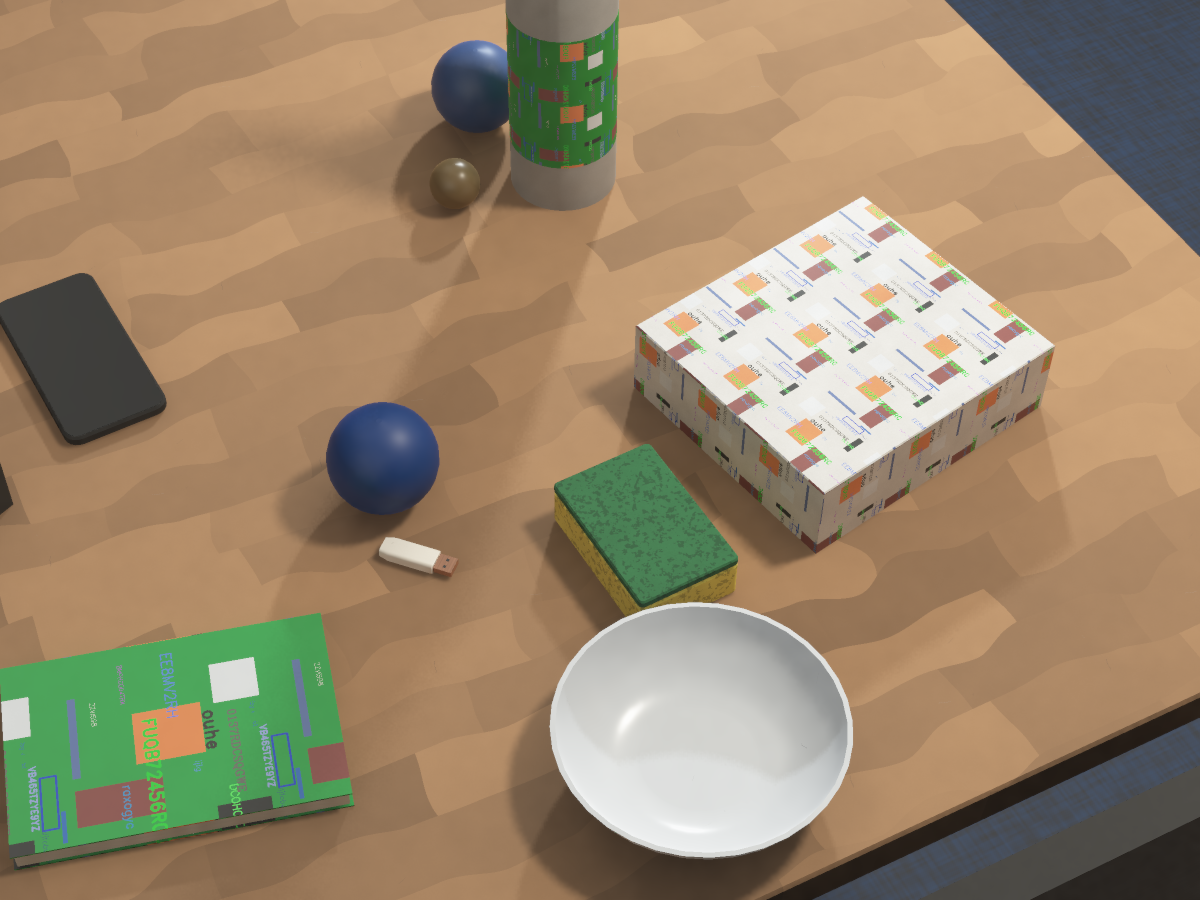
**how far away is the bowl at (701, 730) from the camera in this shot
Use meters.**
Approx. 1.23m.

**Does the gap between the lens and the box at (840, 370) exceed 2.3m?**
No.

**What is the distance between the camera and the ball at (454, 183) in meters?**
Approx. 1.49m.

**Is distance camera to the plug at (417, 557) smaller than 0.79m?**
No.

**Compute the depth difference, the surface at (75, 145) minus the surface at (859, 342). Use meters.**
Approx. 0.21m.

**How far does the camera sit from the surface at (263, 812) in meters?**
Approx. 1.18m.

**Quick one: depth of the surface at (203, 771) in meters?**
Approx. 1.19m.

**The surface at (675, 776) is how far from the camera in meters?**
Approx. 1.20m.

